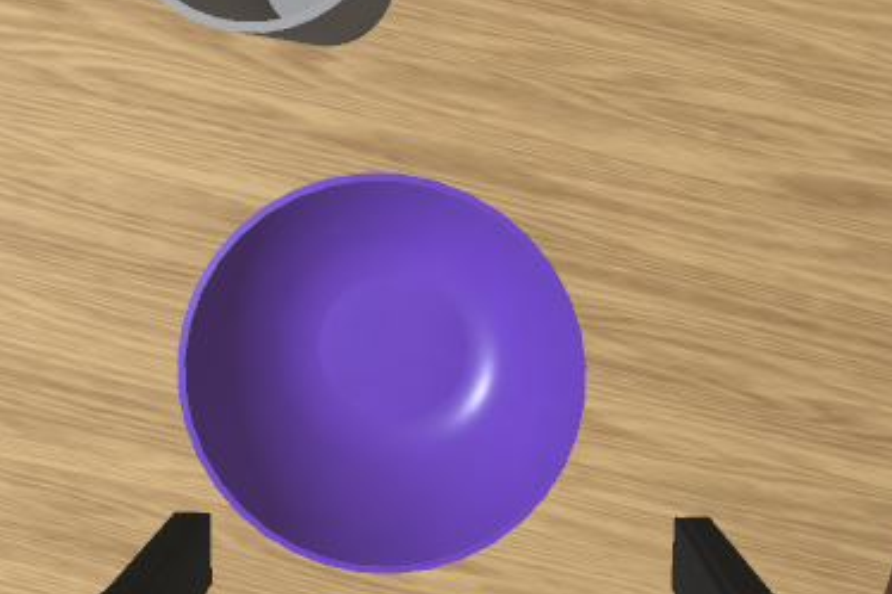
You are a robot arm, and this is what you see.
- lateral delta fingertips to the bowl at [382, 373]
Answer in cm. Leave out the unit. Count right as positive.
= -2.7
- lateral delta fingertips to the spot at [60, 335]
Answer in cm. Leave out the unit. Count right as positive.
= -17.1
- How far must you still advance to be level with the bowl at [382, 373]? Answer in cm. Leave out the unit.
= 14.5
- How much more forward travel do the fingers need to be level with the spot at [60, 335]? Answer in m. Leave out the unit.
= 0.156
